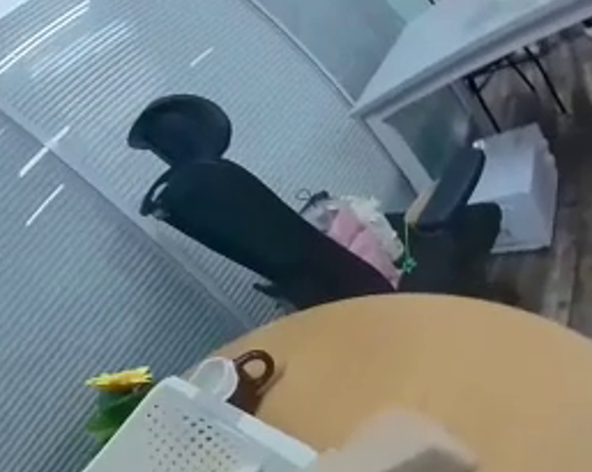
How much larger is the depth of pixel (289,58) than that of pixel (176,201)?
79.2 centimeters

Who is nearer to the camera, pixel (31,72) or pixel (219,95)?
pixel (31,72)

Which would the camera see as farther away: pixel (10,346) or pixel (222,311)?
pixel (222,311)

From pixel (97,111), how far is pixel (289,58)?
80.5 centimeters

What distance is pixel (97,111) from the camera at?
90.5 centimeters

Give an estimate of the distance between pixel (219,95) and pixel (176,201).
67.1 centimeters

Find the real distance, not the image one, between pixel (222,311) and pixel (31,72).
90.7 centimeters

